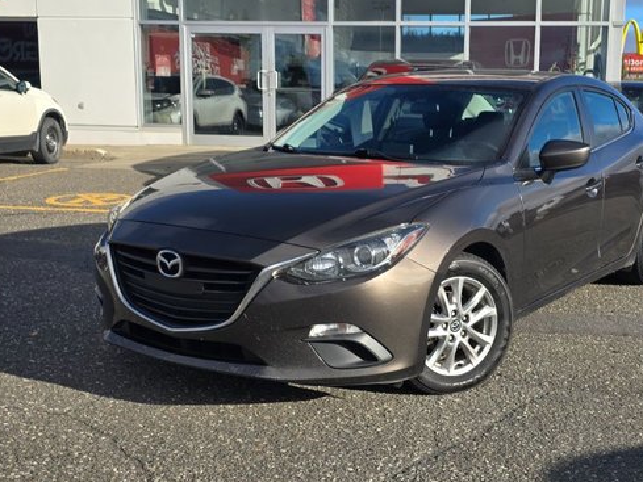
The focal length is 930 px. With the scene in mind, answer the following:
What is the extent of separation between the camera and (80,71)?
1905cm

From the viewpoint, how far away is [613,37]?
57.2 ft

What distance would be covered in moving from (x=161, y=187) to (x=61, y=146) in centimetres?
1065

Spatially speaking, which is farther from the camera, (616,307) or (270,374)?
(616,307)

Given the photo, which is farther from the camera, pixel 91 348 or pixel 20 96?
pixel 20 96

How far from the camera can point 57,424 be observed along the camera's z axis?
3.77 meters

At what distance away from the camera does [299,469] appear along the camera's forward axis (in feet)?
10.9

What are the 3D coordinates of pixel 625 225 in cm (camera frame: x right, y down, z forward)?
(188, -10, 561)

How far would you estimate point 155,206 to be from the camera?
4.25m

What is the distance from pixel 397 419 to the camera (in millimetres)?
3778

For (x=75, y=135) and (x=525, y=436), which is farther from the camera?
(x=75, y=135)

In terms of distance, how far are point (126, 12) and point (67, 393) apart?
15.6 meters

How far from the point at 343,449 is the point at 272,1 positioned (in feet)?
53.6

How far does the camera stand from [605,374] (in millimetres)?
4286

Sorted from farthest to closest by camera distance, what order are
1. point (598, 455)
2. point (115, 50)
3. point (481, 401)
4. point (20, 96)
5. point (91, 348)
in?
point (115, 50), point (20, 96), point (91, 348), point (481, 401), point (598, 455)

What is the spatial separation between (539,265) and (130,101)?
1545 centimetres

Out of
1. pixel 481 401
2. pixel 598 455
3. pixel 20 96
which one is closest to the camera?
pixel 598 455

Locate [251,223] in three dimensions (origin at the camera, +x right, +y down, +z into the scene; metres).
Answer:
(-0.28, -0.07, 3.82)

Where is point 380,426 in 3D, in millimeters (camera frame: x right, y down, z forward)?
(238, 744, 3708)

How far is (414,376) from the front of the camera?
384 cm

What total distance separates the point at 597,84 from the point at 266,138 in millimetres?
13092

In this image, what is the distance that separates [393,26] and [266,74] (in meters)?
2.70

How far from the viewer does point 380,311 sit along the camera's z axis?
366 cm
